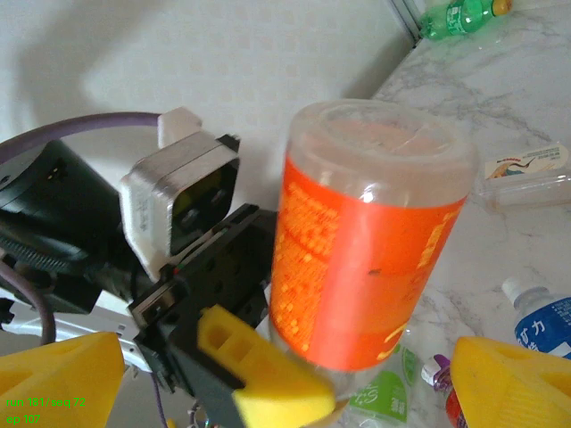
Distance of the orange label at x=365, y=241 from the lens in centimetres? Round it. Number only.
9
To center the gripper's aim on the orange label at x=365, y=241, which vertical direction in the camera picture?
up
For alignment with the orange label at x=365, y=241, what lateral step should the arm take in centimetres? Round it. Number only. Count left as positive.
-2
